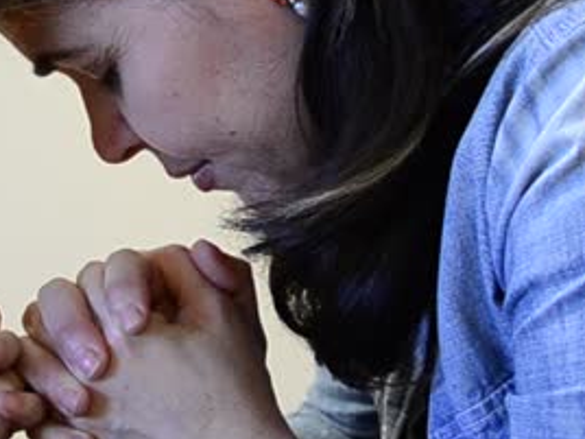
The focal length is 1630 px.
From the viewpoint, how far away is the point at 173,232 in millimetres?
1807

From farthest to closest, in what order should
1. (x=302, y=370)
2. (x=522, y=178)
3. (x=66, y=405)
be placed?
(x=302, y=370) → (x=66, y=405) → (x=522, y=178)

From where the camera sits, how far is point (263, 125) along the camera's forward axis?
3.02 ft

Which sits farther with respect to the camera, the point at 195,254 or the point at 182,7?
the point at 195,254

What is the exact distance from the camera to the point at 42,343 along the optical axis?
3.35 feet

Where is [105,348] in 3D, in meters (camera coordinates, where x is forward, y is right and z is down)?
(0.99, -0.11, 0.08)

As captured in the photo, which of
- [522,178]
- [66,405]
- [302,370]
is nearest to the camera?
[522,178]

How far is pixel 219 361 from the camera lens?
98 centimetres

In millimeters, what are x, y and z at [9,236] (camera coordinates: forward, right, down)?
(1764, -307, 20)

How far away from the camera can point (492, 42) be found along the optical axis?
2.83 ft

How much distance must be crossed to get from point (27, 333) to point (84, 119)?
0.73 metres

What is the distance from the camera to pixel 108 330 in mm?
997

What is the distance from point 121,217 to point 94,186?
45 mm

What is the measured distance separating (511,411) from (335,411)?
454mm

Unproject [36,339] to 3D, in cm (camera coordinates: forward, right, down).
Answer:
(103, -16, 8)

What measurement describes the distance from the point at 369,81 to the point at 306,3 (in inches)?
2.2

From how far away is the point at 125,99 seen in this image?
0.91 metres

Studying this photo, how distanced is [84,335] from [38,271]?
31.4 inches

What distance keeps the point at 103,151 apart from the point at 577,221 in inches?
14.0

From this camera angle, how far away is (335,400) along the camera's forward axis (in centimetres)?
124

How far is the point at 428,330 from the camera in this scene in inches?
38.8

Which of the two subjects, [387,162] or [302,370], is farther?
[302,370]
